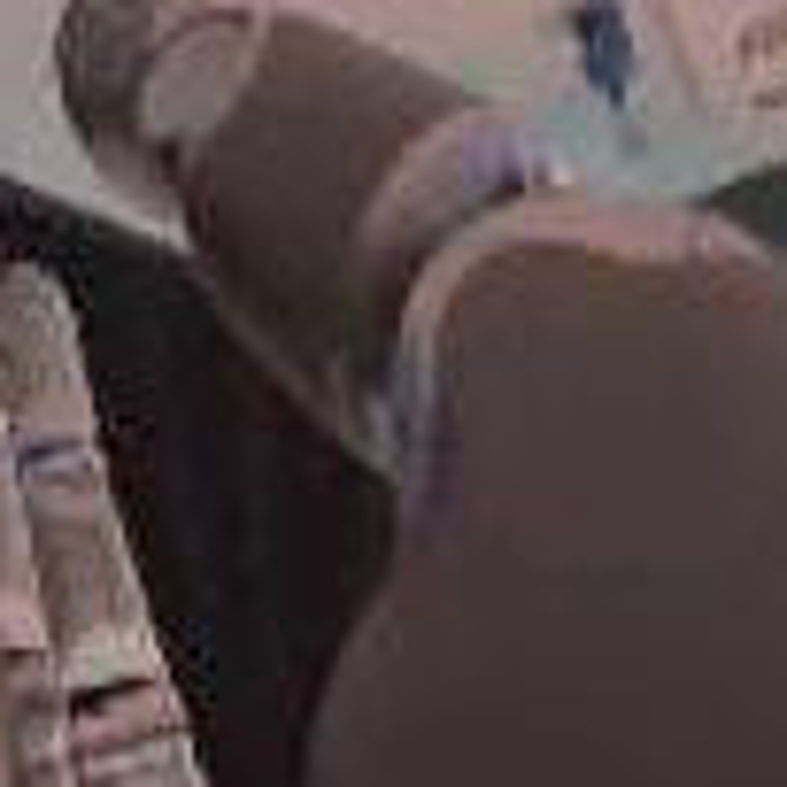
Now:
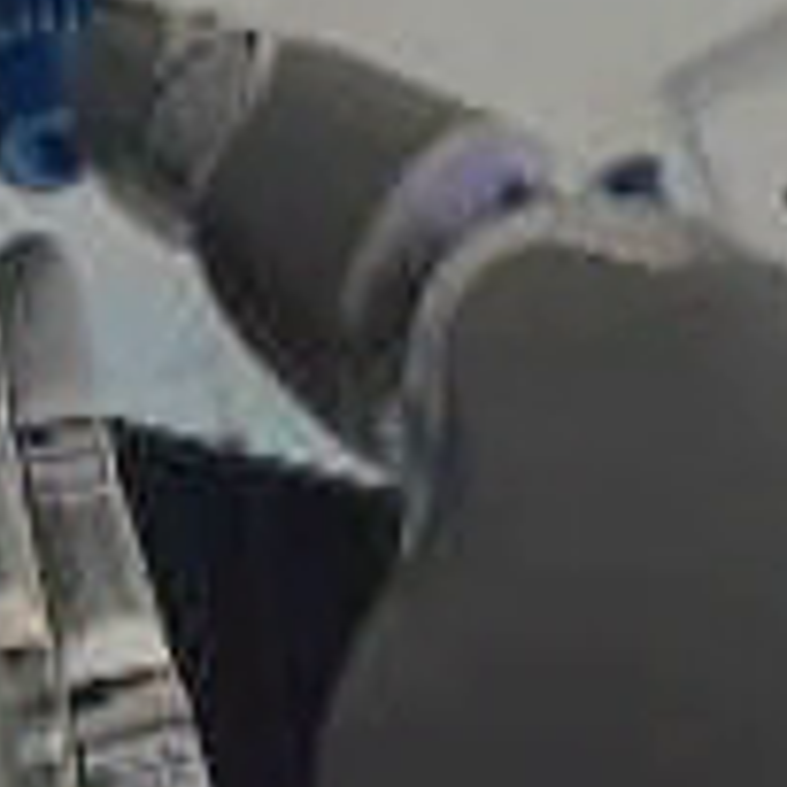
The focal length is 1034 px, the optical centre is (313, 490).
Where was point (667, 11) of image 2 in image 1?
out of view
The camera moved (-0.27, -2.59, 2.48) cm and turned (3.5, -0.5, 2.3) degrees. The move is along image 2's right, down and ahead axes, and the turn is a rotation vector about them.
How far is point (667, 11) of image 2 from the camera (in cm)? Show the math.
In image 1: out of view, so can't triangulate
Depth by eye ~ 16.1 cm
